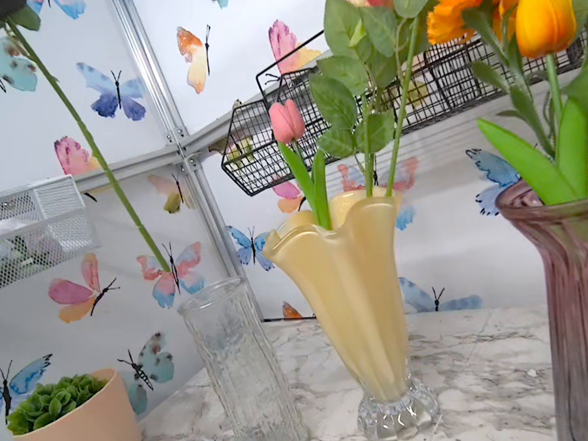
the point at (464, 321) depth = 23.1 inches
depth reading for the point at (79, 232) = 23.8 inches
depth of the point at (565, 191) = 10.4 inches
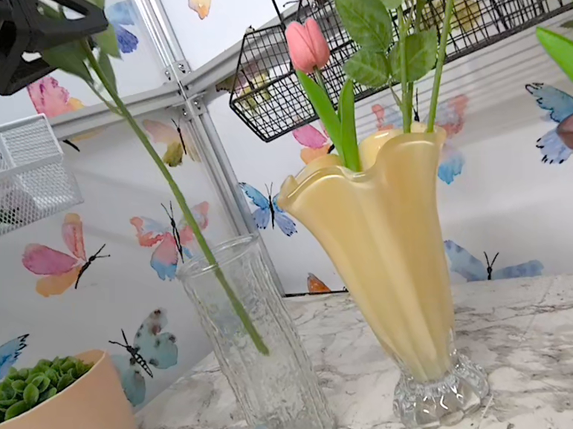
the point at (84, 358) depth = 24.9 inches
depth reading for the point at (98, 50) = 16.6 inches
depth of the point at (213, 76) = 33.6 inches
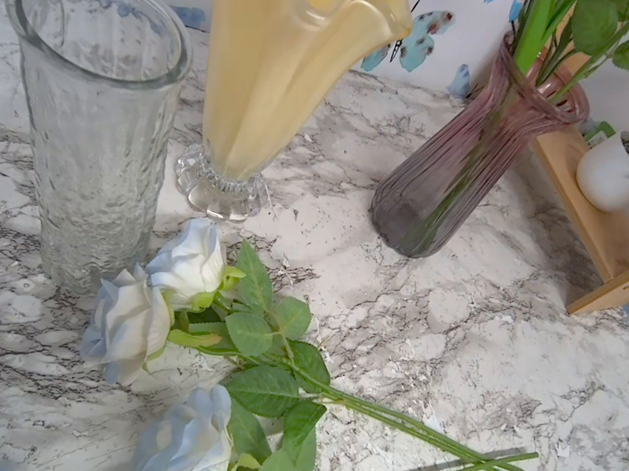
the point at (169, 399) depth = 12.3 inches
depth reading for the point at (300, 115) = 13.0 inches
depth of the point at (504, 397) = 18.6 inches
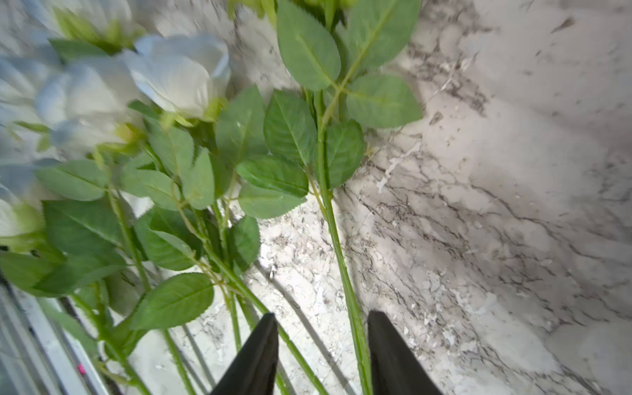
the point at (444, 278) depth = 6.6 inches
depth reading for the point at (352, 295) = 6.3 inches
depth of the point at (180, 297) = 6.9 inches
